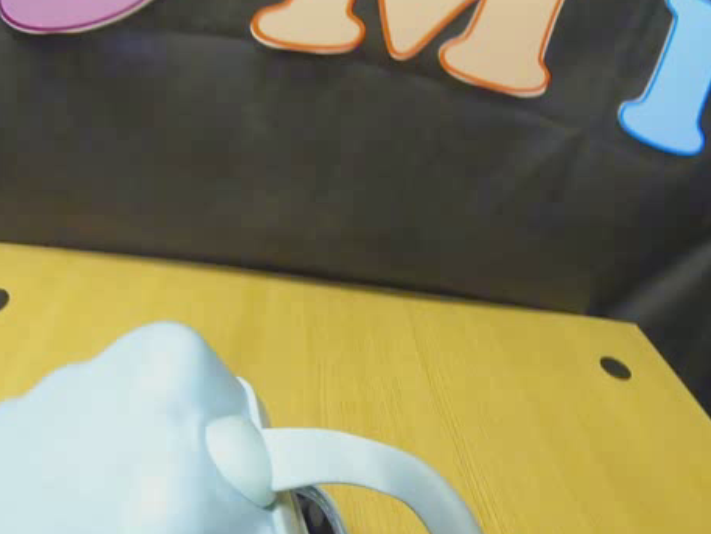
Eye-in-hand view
From the lens, pixel (x=680, y=106) is about 21 inches away.
Between pixel (x=657, y=305) and pixel (x=495, y=147), the nearer to the camera turns out to be pixel (x=495, y=147).
The direct distance between pixel (x=495, y=147) and pixel (x=119, y=112) works out to 17 inches.
Pixel (x=119, y=112) sits 19 inches from the camera.
The distance separating pixel (x=481, y=402) and pixel (x=657, y=305) is roughly 17 inches.
A straight line from pixel (x=680, y=106) to pixel (x=486, y=248) would be 14 inches long.
Measured from the camera, pixel (x=481, y=402) is 20 inches away.
Pixel (x=444, y=312) appears at a camera distance of 26 inches.
